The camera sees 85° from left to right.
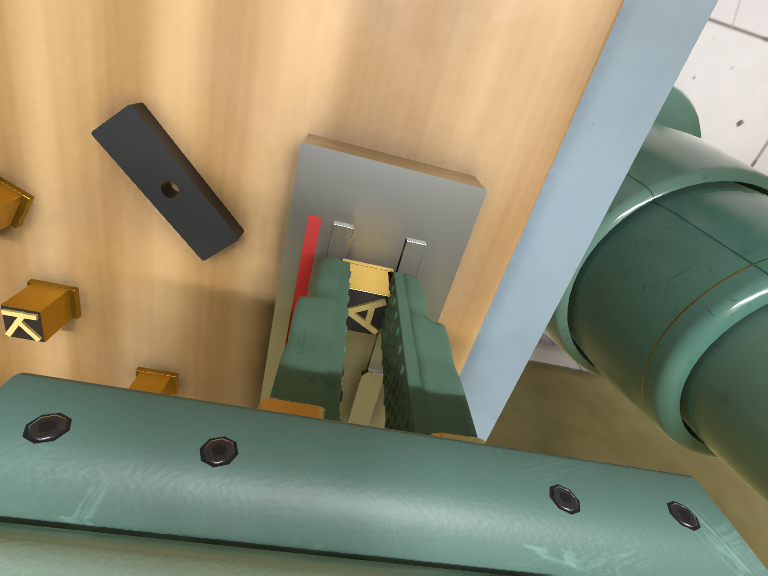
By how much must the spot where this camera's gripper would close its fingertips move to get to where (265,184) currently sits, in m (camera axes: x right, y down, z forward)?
(-0.042, -0.043, 0.020)

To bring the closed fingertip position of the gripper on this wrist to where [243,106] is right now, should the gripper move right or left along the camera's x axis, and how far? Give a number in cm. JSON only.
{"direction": "left", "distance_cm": 4.6}

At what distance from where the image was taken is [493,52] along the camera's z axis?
15.3cm

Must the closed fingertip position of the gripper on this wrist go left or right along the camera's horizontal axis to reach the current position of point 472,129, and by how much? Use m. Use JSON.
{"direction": "right", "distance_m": 0.041}

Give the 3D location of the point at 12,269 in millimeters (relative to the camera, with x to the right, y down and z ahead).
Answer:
(-165, -8, 187)

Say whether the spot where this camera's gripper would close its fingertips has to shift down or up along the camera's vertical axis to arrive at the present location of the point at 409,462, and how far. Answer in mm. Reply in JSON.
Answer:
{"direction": "down", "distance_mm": 25}

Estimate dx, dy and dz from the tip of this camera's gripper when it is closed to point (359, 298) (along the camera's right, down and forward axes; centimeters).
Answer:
(-0.2, 0.3, -1.0)

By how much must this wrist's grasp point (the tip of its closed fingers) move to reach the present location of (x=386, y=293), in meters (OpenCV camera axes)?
(0.007, 0.001, -0.009)

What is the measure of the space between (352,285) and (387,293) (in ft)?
0.04

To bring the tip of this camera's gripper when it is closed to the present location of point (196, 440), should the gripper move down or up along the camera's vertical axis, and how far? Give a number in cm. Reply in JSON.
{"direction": "down", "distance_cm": 2.0}

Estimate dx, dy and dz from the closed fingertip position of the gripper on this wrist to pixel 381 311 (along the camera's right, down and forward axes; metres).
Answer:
(0.006, 0.007, -0.007)

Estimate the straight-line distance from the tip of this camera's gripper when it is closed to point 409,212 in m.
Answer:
0.04

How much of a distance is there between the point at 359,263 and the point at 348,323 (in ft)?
0.08

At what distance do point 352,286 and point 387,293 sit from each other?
12mm

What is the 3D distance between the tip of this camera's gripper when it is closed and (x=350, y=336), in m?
0.04

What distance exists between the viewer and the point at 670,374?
0.39 m

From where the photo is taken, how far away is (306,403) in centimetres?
7.9

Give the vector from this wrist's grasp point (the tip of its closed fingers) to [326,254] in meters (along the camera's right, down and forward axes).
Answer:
(-0.016, -0.014, 0.011)

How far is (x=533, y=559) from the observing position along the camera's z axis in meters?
0.05

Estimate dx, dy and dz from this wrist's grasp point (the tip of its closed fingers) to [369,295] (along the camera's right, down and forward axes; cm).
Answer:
(0.2, 0.2, -1.0)
